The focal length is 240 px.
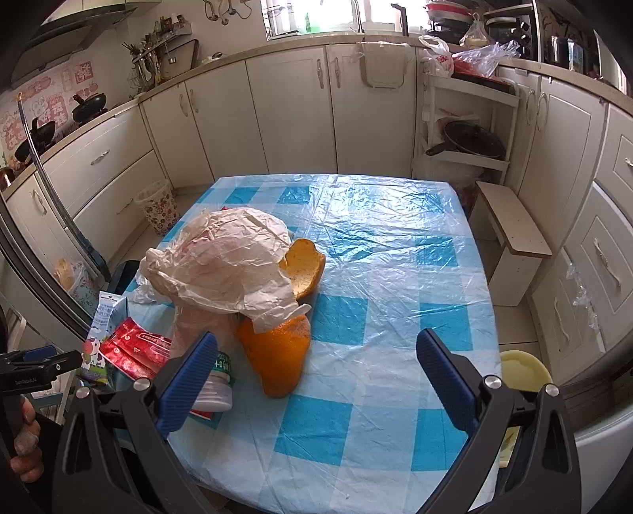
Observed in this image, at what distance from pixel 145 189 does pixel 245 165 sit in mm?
607

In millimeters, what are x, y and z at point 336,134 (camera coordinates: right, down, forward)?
(91, -603, 1005)

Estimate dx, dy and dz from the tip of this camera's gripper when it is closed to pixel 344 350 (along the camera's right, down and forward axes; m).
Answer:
(0.025, 0.044, 0.090)

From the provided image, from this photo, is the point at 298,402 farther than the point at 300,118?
No

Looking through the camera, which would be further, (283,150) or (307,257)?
(283,150)

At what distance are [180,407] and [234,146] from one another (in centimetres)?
133.4

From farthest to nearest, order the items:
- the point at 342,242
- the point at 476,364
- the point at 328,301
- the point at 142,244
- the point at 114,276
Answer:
the point at 142,244 > the point at 114,276 > the point at 342,242 > the point at 328,301 > the point at 476,364

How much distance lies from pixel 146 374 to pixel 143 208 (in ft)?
3.82

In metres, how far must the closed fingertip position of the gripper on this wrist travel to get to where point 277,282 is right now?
0.08

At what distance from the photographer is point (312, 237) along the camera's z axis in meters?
0.34

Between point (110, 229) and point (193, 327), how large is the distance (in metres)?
1.29

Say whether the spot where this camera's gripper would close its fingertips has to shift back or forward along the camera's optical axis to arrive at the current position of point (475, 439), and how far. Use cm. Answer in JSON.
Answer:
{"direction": "back", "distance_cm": 8.8}

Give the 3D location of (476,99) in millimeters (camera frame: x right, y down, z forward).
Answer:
(679, -712, 687)

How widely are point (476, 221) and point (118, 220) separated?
1746 mm

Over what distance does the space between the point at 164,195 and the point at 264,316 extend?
3.962 feet

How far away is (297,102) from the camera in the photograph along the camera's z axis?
36.15 inches

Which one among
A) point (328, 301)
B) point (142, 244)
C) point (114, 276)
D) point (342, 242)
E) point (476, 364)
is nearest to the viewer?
point (476, 364)

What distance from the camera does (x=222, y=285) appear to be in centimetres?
19.7

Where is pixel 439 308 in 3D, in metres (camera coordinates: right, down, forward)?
(0.130, 0.046, 0.233)

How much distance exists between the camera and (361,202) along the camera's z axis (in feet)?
1.25

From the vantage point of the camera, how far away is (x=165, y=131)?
1.07m

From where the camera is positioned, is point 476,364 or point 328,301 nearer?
point 476,364

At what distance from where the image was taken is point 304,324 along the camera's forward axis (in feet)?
0.72

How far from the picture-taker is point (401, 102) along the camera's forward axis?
2.695 feet

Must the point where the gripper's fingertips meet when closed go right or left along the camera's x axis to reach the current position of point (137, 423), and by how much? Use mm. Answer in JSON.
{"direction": "left", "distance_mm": 53}

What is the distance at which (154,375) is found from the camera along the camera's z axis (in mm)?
196

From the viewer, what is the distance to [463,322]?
0.21 m
